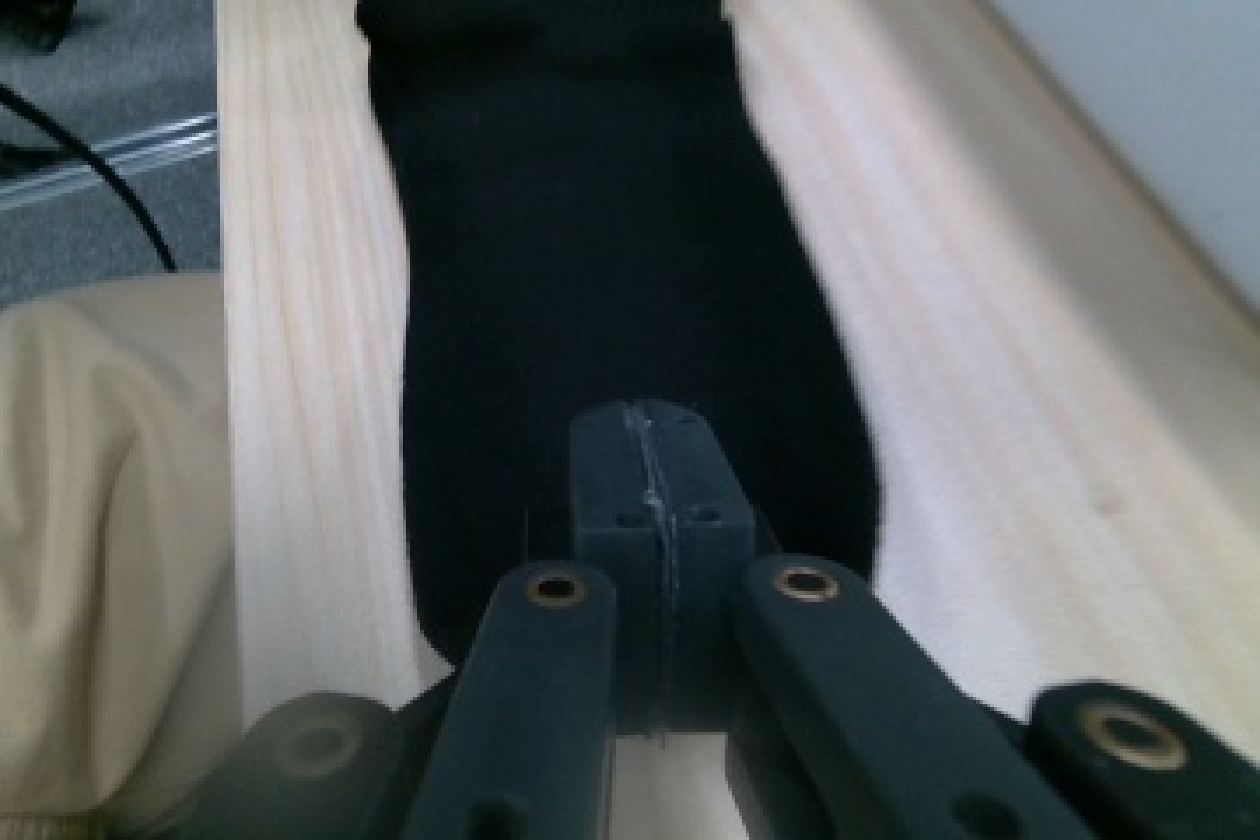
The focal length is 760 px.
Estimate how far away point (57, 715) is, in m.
0.23
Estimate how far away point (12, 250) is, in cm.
110.2
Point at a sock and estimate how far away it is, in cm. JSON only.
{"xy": [579, 211], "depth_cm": 16.6}
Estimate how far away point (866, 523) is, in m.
0.13
